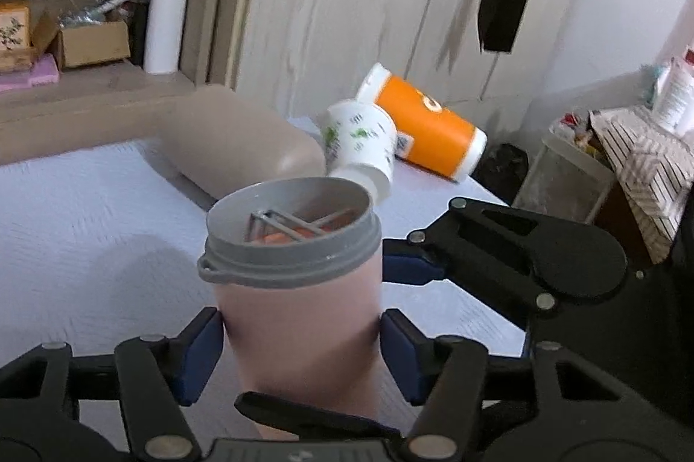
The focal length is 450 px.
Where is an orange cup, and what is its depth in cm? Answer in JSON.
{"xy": [437, 140], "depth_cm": 42.5}
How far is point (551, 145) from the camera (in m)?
1.02
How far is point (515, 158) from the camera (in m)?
1.28
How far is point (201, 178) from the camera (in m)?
0.31
